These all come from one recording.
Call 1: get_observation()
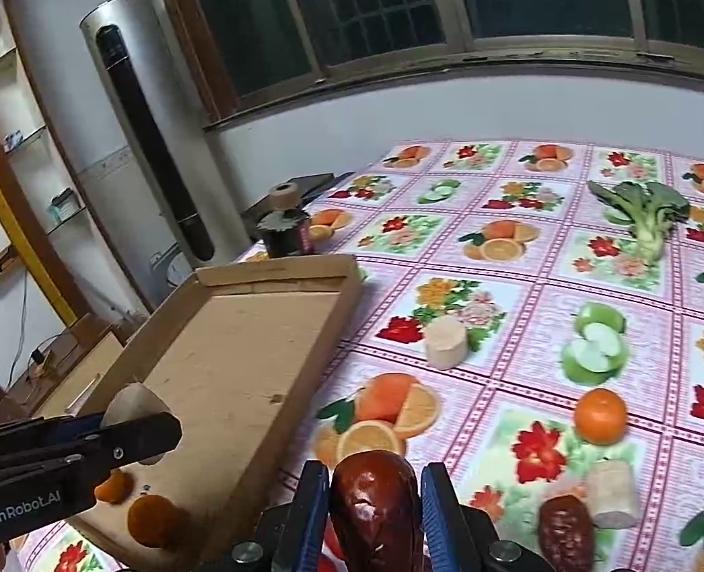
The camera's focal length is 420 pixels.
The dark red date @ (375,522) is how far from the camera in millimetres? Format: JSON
{"answer_mm": 94}
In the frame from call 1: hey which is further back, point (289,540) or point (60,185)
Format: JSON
{"answer": "point (60,185)"}
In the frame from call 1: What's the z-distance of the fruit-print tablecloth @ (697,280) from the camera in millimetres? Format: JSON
{"answer_mm": 278}
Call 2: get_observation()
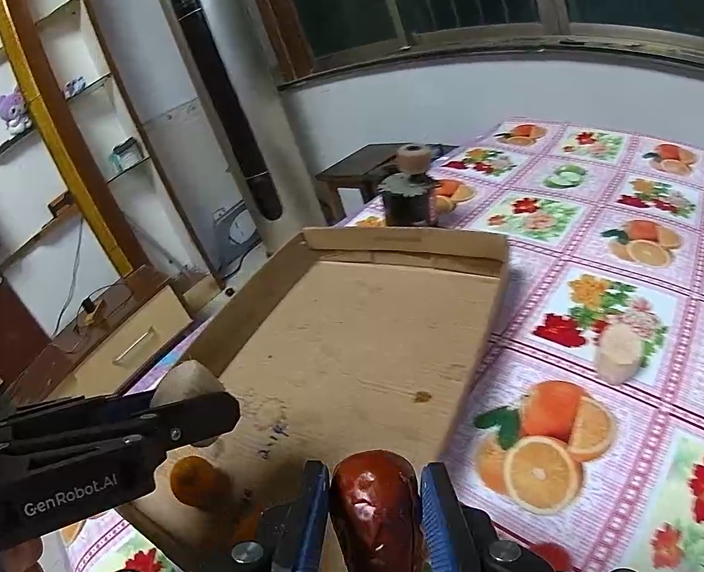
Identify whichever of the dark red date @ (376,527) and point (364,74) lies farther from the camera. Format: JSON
{"answer": "point (364,74)"}
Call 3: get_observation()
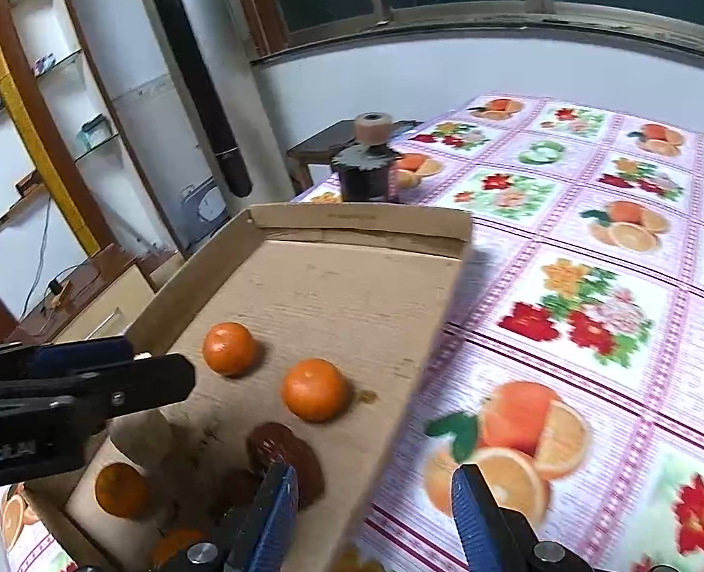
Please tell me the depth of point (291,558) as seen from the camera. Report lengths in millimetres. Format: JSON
{"answer_mm": 159}
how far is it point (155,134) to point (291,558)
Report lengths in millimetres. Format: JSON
{"answer_mm": 2187}
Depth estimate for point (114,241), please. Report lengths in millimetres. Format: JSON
{"answer_mm": 1828}
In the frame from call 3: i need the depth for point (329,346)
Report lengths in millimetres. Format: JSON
{"answer_mm": 259}
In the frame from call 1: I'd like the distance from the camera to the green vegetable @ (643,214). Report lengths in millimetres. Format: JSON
{"answer_mm": 344}
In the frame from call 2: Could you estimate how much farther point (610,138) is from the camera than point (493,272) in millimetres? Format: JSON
{"answer_mm": 186}
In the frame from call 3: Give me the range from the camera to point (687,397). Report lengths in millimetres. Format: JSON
{"answer_mm": 170}
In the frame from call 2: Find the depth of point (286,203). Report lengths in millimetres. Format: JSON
{"answer_mm": 2064}
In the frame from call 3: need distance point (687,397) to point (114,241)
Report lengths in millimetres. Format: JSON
{"answer_mm": 2173}
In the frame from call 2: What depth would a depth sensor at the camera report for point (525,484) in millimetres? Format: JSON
{"answer_mm": 187}
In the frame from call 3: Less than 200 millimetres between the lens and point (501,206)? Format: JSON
{"answer": false}
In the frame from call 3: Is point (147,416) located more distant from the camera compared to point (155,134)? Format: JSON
{"answer": false}
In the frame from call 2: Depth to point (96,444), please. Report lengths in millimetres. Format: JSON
{"answer_mm": 110}
